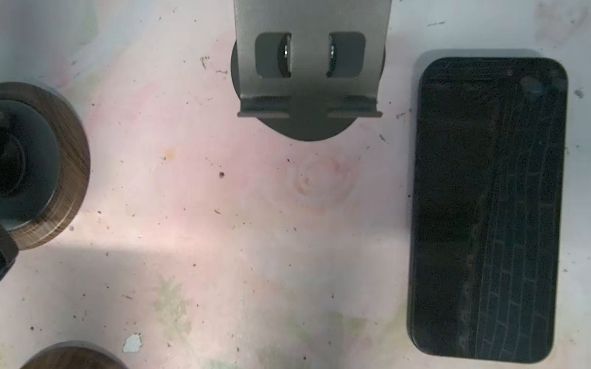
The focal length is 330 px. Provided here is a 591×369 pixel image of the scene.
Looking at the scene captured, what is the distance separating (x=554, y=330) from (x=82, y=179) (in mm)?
275

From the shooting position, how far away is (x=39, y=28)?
0.650 ft

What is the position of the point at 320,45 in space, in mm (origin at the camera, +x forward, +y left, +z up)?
(136, -9, 51)

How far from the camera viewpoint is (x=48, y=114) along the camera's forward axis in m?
0.184

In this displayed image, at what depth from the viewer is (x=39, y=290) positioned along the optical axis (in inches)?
7.21

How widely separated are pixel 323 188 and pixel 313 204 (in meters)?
0.010

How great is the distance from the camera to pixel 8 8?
199mm

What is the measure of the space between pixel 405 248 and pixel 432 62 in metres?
0.095

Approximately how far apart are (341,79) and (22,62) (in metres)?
0.197

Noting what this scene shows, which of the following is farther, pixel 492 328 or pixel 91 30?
pixel 91 30

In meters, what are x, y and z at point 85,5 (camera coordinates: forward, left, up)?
(0.199, 0.128, 0.101)

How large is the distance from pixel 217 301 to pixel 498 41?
0.208 meters

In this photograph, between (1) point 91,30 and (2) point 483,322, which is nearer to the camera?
(2) point 483,322

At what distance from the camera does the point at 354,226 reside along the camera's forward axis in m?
0.186

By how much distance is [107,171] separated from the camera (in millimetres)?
190

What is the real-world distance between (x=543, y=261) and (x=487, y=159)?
0.186ft

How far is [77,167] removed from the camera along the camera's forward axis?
0.604 feet

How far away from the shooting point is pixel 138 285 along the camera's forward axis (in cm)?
18.3

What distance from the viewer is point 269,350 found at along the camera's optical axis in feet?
0.588

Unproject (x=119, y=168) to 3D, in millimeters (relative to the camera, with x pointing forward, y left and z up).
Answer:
(190, 105, 8)
